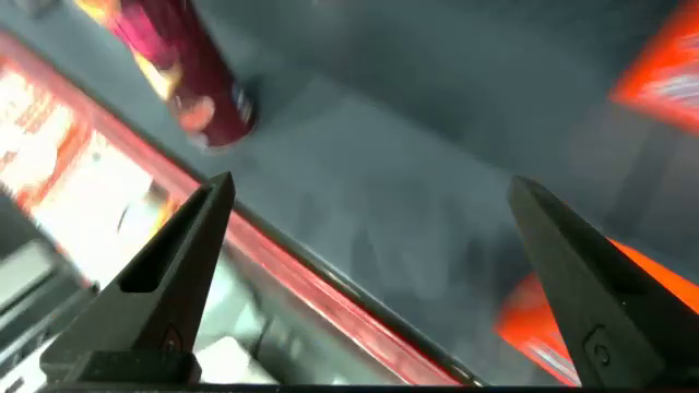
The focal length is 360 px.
> how about the spot at pixel column 606, row 135, is it farther than 450 millimeters from the camera
Return a boolean.
false
> Estimate the true distance between the spot at pixel column 134, row 326 and the spot at pixel column 606, row 135. Tell me briefly.
About 347 millimeters apart.
> How far is the spot at pixel column 258, row 246 from me, looking through this camera? Tell me briefly.
The spot at pixel column 258, row 246 sits about 294 millimeters away.
> Depth check: which is nearer the camera, the spot at pixel column 134, row 326 or the spot at pixel column 477, row 76? Tell me briefly.
The spot at pixel column 134, row 326, it seems.
> The spot at pixel column 477, row 76 from the spot at pixel column 630, row 348, distance? Tell me briefly.
About 302 millimeters.
